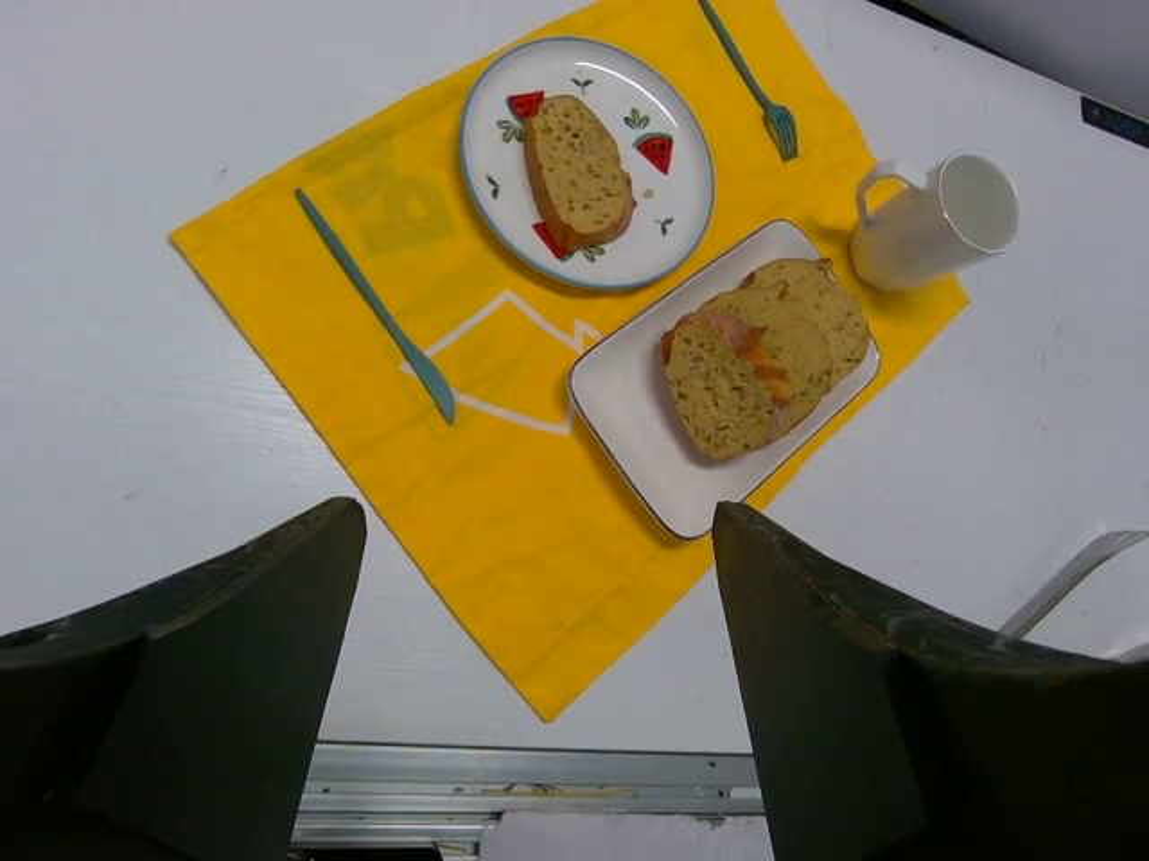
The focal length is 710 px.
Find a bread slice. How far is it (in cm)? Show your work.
Pixel: (580, 183)
Edge pixels: (549, 100), (602, 242)
Size in the image = sqrt((602 - 549)^2 + (242 - 100)^2) = 152 px
Real size ≈ 11.2 cm
Depth = focal length * real size / size in the image = 710 * 11.2 / 152 = 52.3 cm
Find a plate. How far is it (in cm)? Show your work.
Pixel: (640, 108)
Edge pixels: (490, 66), (683, 259)
Size in the image = sqrt((683 - 490)^2 + (259 - 66)^2) = 273 px
Real size ≈ 20.6 cm
Depth = focal length * real size / size in the image = 710 * 20.6 / 273 = 53.6 cm
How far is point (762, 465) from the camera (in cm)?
53.4
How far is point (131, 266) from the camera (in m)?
0.439
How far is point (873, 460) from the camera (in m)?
0.599
